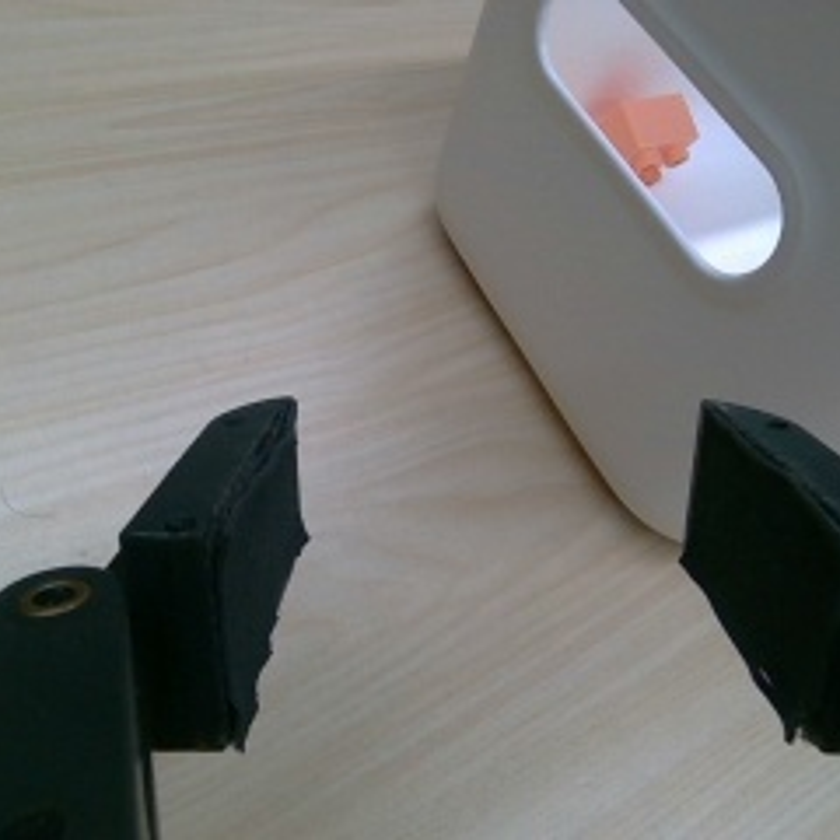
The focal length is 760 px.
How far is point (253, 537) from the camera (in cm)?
8.2
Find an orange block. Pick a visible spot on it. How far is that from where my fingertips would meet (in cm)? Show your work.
Where the fingertips would meet: pixel (502, 463), depth ≈ 11.2 cm
Orange block: pixel (649, 127), depth ≈ 28.7 cm
Forward = object depth - fingertip depth = 28.7 - 11.2 = 17.5 cm
Right of the fingertips ≈ 7.3 cm
Down from the fingertips ≈ -11.7 cm
Total distance = √(forward² + right² + down²) = √(17.5² + 7.3² + (-11.7)²) = 22.3 cm
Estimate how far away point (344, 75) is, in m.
0.31
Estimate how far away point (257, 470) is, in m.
0.08
